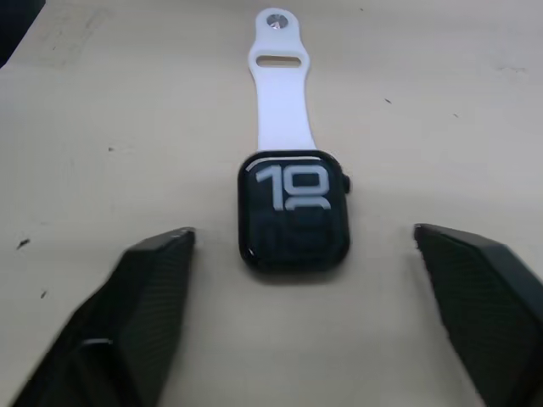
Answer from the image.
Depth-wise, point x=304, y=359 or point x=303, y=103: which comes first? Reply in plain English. I'd say point x=304, y=359.
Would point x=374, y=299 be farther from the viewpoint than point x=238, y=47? No.
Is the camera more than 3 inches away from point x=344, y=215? Yes.
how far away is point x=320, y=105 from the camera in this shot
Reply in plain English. Looks like 5.6 inches.
